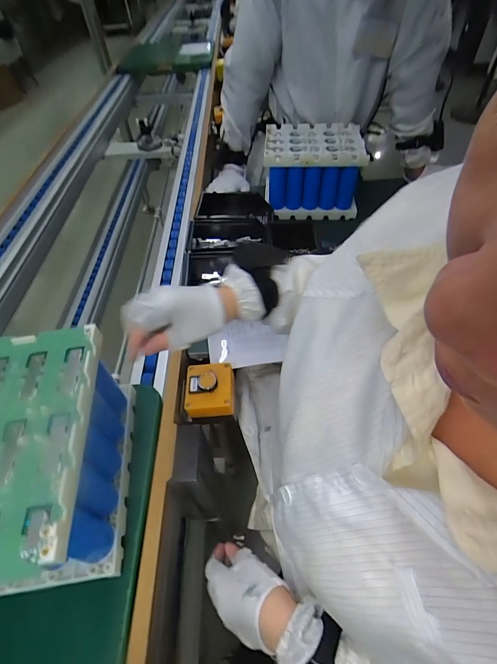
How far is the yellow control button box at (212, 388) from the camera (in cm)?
54.2
